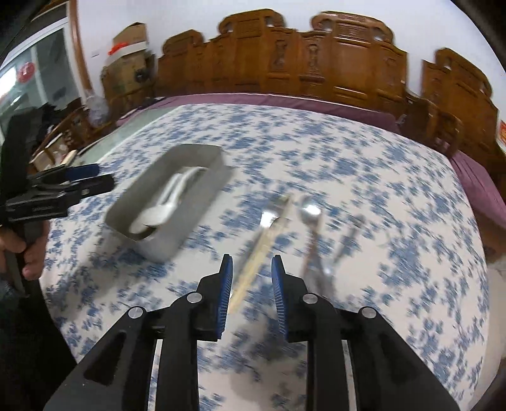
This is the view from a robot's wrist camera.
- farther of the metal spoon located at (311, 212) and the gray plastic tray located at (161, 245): The metal spoon.
